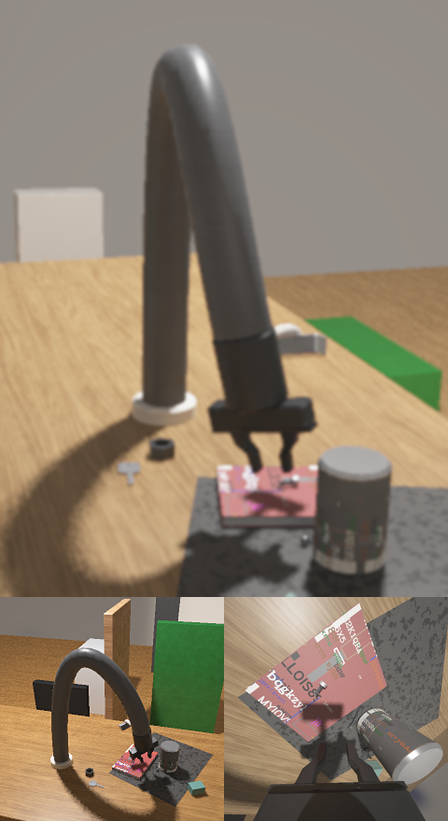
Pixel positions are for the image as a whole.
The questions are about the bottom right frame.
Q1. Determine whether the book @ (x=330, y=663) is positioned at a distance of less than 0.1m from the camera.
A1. No

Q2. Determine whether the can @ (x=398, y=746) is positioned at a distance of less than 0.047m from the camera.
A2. No

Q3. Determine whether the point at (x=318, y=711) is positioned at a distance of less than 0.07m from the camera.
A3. No

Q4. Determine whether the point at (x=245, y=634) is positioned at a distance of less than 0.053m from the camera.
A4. No

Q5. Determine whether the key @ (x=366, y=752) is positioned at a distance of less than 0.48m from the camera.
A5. Yes

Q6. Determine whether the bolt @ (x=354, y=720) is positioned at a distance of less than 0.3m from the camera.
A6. Yes

